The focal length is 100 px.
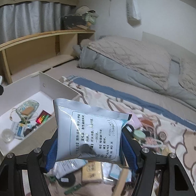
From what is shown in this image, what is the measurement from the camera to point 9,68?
21.97 inches

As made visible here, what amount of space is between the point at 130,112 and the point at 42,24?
3.582 feet

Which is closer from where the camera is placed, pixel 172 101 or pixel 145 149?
pixel 145 149

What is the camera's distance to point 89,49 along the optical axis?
729 millimetres

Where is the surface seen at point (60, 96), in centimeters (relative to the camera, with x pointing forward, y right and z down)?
(40.7, -15.9, -0.7)

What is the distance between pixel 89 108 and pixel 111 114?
26 mm

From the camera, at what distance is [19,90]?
1.151 ft

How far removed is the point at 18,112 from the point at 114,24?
1174mm

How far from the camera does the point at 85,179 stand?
190 millimetres

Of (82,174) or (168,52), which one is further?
(168,52)

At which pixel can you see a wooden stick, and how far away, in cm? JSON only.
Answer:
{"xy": [120, 184], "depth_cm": 17.8}

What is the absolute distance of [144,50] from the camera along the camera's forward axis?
0.731 m

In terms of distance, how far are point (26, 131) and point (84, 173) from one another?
0.215 m

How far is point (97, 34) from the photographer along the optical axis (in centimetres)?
106.5

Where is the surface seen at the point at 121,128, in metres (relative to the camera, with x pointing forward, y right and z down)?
(0.104, 0.025, 0.033)

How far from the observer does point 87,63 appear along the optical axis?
0.755 metres

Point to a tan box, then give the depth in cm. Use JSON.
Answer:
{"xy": [92, 171], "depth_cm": 20.4}

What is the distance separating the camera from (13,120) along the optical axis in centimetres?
29.6

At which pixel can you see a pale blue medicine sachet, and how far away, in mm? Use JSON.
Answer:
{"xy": [89, 132], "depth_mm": 88}

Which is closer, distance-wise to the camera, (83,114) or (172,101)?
(83,114)

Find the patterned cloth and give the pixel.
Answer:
[185, 138]
